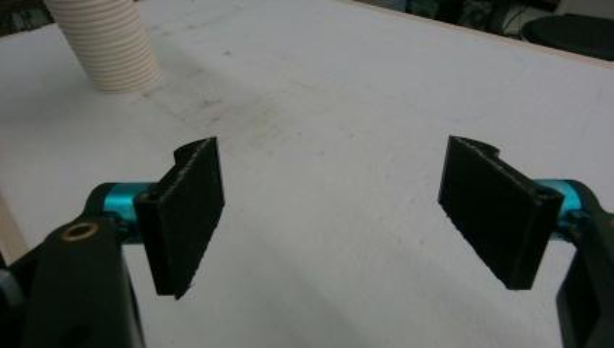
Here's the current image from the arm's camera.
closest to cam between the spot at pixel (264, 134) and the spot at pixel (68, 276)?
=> The spot at pixel (68, 276) is nearer the lens.
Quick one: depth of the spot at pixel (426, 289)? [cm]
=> It's about 17.3 cm away.
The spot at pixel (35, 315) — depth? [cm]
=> The camera is 4.7 cm from the spot at pixel (35, 315).
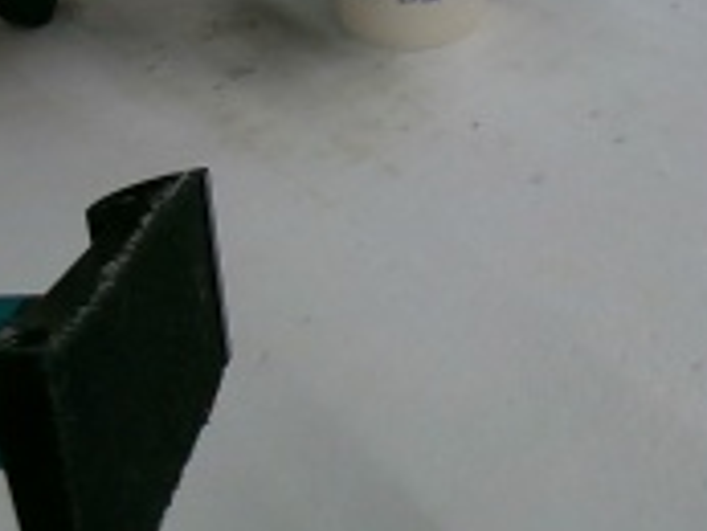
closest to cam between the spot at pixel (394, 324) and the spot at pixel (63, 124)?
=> The spot at pixel (394, 324) is nearer the lens.
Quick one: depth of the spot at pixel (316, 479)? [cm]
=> It's about 18.8 cm away.
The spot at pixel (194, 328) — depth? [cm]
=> The camera is 10.4 cm from the spot at pixel (194, 328).
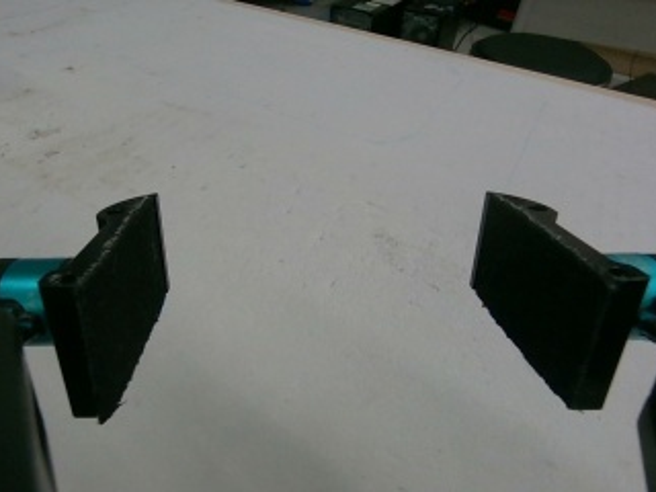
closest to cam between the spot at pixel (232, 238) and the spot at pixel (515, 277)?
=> The spot at pixel (515, 277) is nearer the lens.
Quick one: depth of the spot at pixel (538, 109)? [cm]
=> It's about 37.6 cm away.
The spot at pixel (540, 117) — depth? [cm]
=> The camera is 36.6 cm from the spot at pixel (540, 117).
